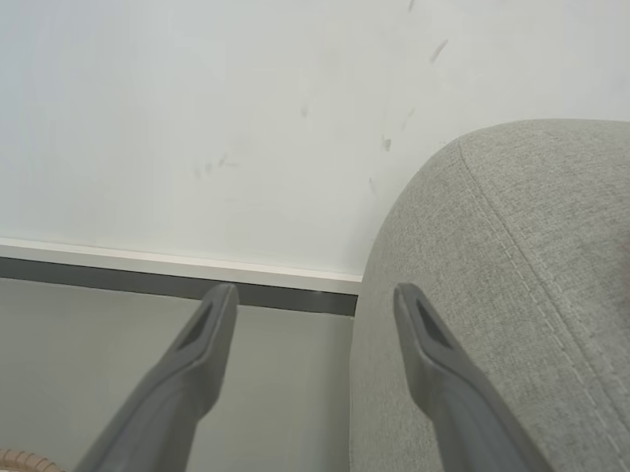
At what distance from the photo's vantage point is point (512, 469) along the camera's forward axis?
55 mm

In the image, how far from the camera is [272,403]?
421mm

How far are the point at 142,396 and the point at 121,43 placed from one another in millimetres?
413

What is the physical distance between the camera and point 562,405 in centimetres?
9.8

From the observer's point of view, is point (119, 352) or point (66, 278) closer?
point (119, 352)

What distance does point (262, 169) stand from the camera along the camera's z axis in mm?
444

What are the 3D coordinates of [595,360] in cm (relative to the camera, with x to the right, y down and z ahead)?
(7.8, 3.4, 10.1)

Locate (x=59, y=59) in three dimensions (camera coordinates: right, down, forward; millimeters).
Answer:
(-252, -174, 408)

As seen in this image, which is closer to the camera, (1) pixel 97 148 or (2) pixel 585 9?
(2) pixel 585 9

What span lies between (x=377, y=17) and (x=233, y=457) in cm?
43.3

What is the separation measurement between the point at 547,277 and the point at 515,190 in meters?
0.060

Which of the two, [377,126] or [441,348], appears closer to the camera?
[441,348]

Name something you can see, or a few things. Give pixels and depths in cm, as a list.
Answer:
- seat (538, 304): 12.6 cm

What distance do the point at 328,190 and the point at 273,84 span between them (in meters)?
0.119

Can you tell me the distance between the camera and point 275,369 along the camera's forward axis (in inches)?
18.09

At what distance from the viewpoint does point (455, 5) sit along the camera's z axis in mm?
351

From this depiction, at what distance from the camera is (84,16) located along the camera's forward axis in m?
0.386

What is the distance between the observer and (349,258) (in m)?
0.492
